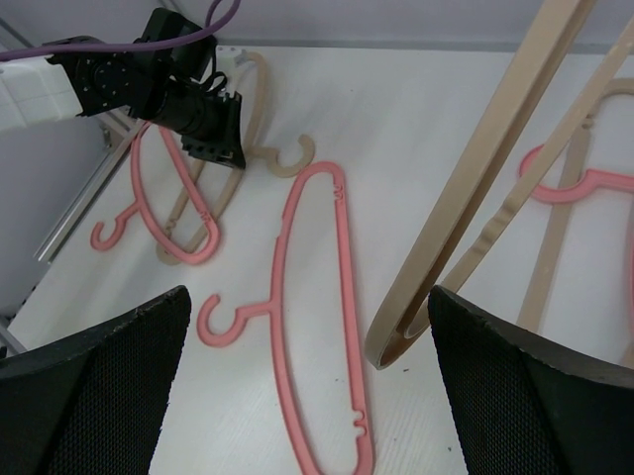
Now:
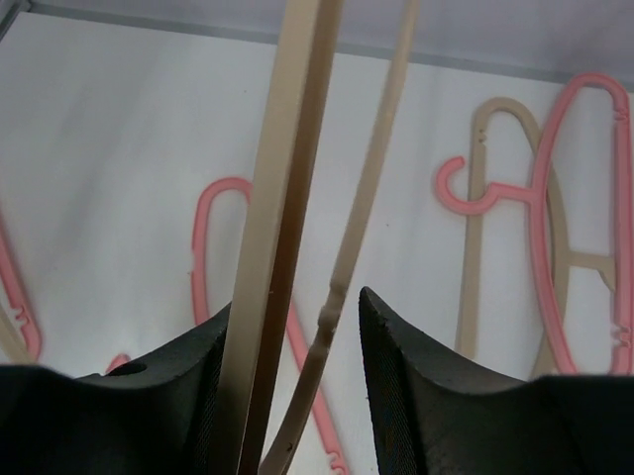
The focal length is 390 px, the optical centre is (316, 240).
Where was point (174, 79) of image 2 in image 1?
[298, 83]
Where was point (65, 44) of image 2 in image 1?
[229, 63]
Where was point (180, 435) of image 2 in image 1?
on the gripper
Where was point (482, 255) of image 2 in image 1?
[563, 246]
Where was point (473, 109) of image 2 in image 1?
[583, 94]
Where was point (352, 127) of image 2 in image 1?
[443, 117]
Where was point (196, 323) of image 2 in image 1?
[273, 276]
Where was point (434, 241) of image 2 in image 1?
[508, 228]
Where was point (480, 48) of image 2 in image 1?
[607, 29]
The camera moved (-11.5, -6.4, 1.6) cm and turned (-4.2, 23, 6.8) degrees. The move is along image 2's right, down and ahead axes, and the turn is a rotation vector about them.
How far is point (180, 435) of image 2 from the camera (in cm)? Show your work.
Same point in image 1: it moves with the camera, so can't triangulate
Estimated depth ≈ 6.9 cm
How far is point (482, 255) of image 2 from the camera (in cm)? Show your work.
Same point in image 1: (563, 246)
Lens distortion: small
With the camera's turn undone = (563, 246) rotated by (4.2, -23, -6.8) degrees = (379, 202)
Disparity in x = 379 − 482 = -103 px
Pixels from centre = 379 − 316 = 63 px
Depth = (focal length × move right − pixels from centre × move ahead) ÷ disparity = (390 × (-11.5) − 63 × 1.6) ÷ (-103) = (-4485 − 100.8) ÷ (-103) = -4585.8 ÷ (-103) = 44.5 cm
